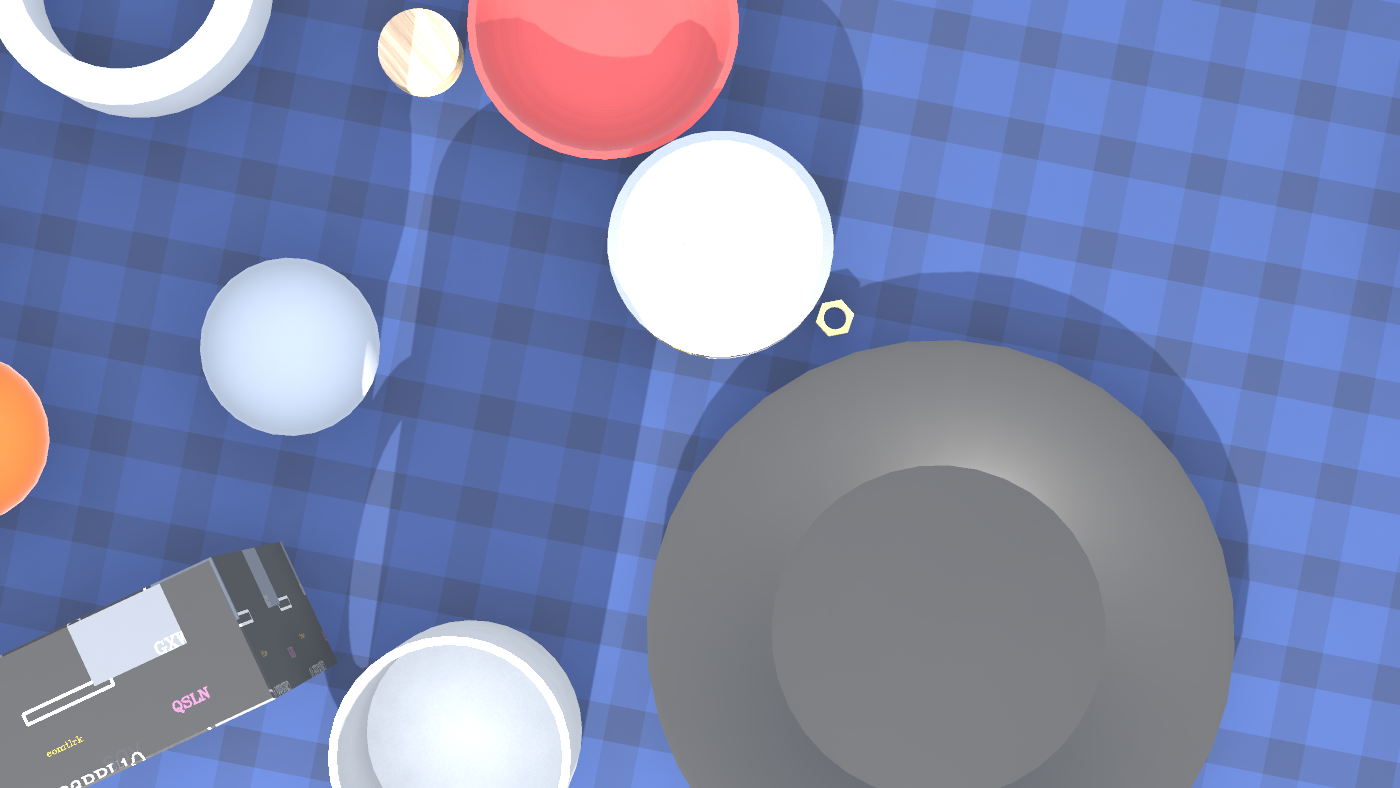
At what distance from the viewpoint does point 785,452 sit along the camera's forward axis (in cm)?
127.7

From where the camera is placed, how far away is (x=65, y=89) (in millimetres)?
1243

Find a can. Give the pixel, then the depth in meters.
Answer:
[720,244], 1.255 meters

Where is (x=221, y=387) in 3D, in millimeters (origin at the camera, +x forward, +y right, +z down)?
(1237, -177, -2)

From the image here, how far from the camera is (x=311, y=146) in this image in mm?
1291

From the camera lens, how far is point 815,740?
1.283 m

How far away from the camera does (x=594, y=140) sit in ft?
4.184

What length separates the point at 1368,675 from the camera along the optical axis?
1.287 metres

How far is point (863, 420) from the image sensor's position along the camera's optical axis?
127.8 cm

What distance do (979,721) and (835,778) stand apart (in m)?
0.059

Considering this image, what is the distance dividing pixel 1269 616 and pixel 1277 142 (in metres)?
0.182

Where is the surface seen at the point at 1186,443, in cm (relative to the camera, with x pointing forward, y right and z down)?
(128.8, 18.7, 1.9)

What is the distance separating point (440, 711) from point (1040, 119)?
324 mm

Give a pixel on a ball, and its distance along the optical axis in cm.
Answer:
(289,346), 122.3 cm

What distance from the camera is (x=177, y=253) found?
1.290 m

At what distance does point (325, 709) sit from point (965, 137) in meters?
0.330
